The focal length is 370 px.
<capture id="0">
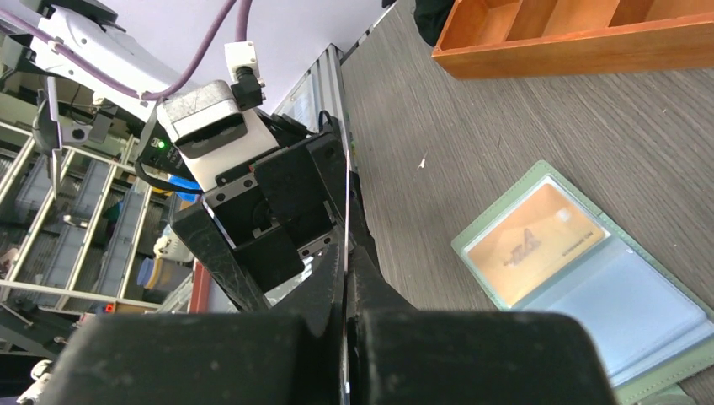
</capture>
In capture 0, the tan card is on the right.
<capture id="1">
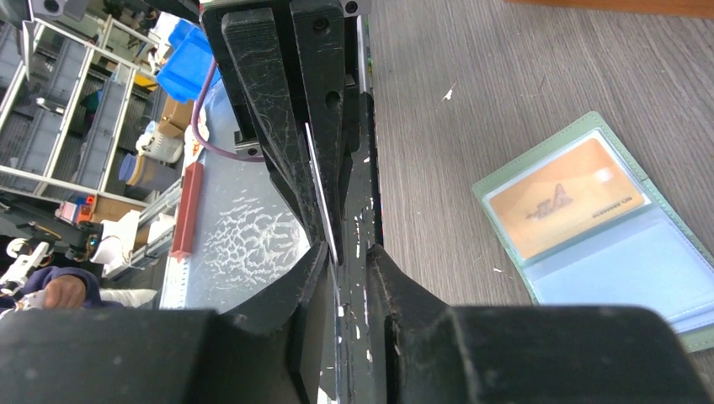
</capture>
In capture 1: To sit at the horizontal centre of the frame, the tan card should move left.
